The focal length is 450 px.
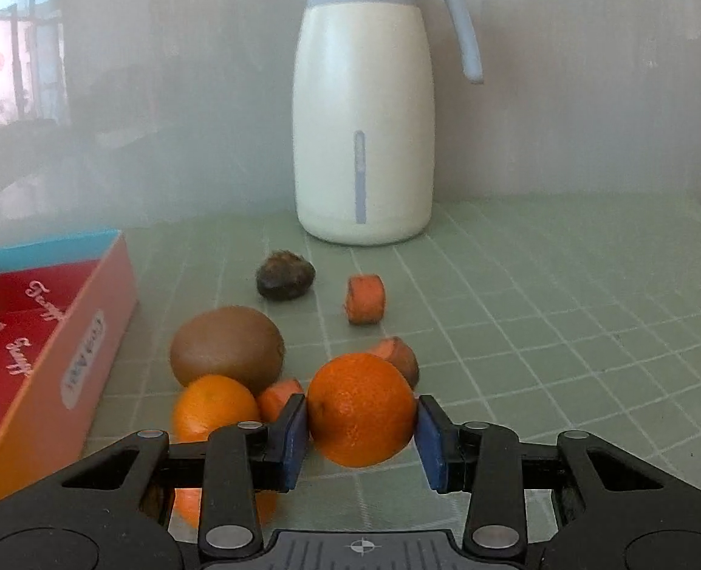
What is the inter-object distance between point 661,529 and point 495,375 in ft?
0.638

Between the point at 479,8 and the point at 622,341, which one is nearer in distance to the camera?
the point at 622,341

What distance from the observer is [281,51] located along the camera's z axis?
43.1 cm

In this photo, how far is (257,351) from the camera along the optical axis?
21.5cm

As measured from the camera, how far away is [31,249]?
295 mm

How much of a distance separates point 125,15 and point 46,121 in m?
0.151

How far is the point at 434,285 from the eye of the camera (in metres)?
0.338

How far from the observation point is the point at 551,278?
0.343 metres

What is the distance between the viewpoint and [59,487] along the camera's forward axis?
0.215 feet

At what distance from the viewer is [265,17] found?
1.350 ft

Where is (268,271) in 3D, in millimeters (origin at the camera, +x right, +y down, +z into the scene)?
(-58, -9, 318)

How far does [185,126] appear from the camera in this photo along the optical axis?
1.478ft

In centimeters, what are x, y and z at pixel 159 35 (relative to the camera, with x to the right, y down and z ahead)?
(-20.5, -26.6, 40.1)

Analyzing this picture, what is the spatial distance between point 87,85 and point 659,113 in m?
0.739

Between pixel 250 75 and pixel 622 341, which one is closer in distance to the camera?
pixel 622 341

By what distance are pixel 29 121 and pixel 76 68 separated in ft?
0.285

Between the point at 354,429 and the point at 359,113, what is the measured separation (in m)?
0.288

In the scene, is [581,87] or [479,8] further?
[581,87]

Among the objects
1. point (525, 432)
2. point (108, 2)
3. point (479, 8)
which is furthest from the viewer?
point (479, 8)

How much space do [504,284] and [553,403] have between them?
5.17 inches

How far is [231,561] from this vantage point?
5.5 centimetres

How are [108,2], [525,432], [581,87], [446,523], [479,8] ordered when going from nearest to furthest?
[446,523] → [525,432] → [108,2] → [479,8] → [581,87]

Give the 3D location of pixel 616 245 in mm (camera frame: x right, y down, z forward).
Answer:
(267, -42, 401)
